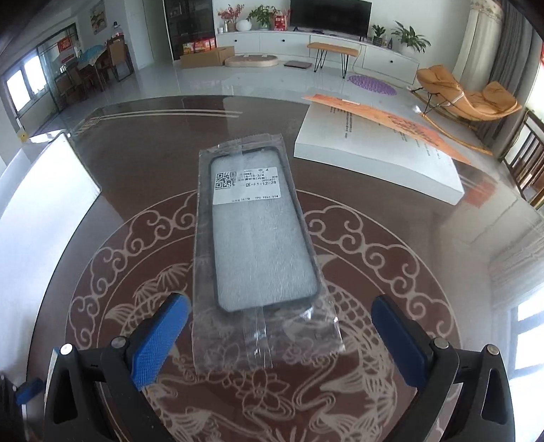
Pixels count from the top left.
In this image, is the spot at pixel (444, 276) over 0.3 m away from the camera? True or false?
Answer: False.
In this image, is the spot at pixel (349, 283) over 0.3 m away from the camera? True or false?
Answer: False.
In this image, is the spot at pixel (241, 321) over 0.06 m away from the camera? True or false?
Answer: True.
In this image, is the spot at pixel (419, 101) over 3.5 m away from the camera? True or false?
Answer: False.
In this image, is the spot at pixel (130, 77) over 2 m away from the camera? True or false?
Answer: True.
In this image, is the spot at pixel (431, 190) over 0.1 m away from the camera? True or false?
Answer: True.
